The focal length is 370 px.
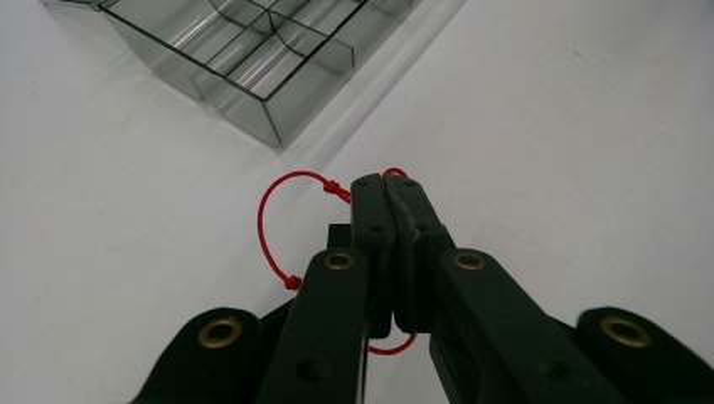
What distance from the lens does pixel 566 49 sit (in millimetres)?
210

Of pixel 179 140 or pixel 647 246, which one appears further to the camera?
pixel 179 140

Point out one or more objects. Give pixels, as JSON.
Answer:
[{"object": "clear divided box", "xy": [253, 59]}]

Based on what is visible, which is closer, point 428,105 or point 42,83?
point 428,105

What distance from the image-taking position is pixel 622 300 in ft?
0.49

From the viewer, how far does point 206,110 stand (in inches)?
8.41

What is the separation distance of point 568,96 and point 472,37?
65 millimetres

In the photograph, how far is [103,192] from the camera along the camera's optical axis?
0.639 ft

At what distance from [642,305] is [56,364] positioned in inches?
9.87

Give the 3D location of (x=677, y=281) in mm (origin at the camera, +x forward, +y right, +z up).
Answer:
(152, 134, -33)

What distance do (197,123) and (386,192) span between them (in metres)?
0.15

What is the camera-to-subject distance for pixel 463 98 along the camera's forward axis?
199 millimetres

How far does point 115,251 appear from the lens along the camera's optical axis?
18.0 cm

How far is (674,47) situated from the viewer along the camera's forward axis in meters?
0.21

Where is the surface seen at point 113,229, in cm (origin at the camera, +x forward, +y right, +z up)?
(18.5, -12.4, -1.4)

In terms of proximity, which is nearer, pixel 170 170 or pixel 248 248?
pixel 248 248

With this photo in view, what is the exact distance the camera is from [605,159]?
0.586 ft

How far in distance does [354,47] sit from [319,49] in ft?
0.12
